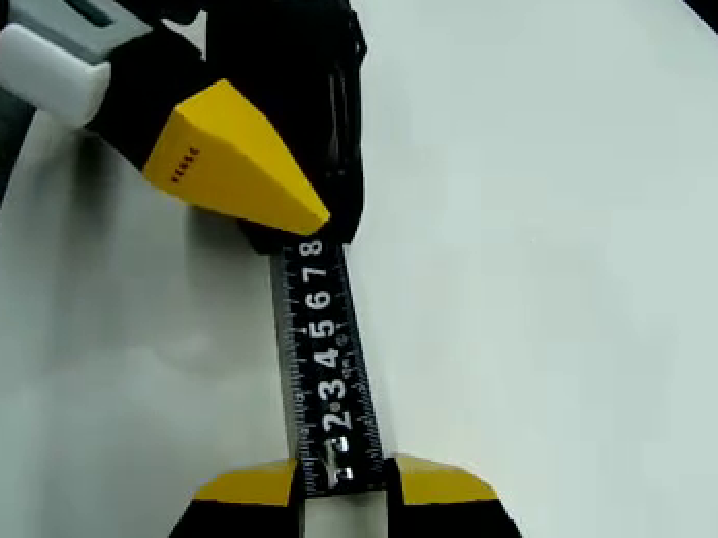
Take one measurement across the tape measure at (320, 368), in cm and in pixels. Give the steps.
True size: about 2.5 cm
Edge pixels: (281, 376), (364, 360)
Size in the image = sqrt((364 - 281)^2 + (376 - 360)^2) = 85 px
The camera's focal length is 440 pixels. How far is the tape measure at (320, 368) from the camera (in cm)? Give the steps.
Depth = focal length * true size / size in the image = 440 * 2.5 / 85 = 12.9 cm
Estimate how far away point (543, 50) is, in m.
0.22
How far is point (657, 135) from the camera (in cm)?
18.6
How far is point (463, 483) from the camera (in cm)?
8.6
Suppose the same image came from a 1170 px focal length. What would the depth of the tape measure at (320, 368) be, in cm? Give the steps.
Depth = focal length * true size / size in the image = 1170 * 2.5 / 85 = 34.4 cm
